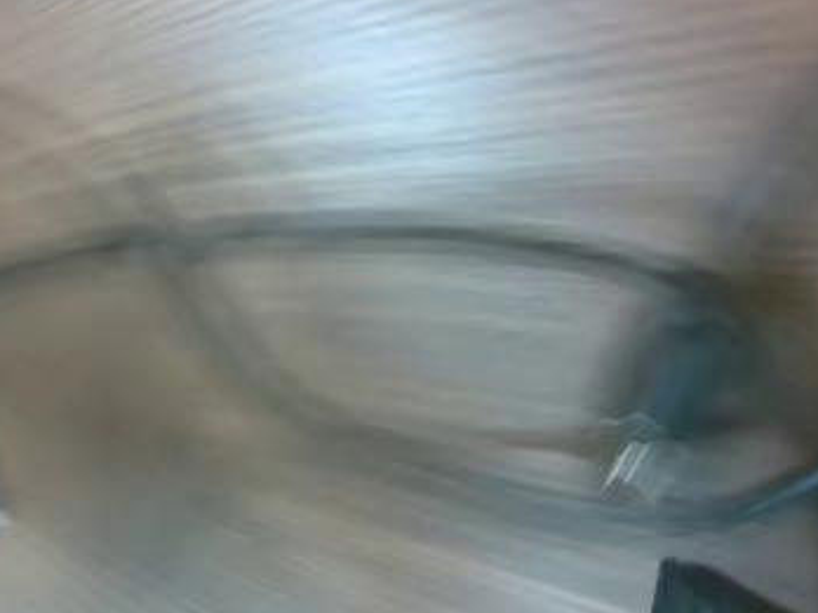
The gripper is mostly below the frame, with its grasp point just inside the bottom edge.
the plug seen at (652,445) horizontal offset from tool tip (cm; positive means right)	+5.2
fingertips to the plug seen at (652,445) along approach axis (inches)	1.0
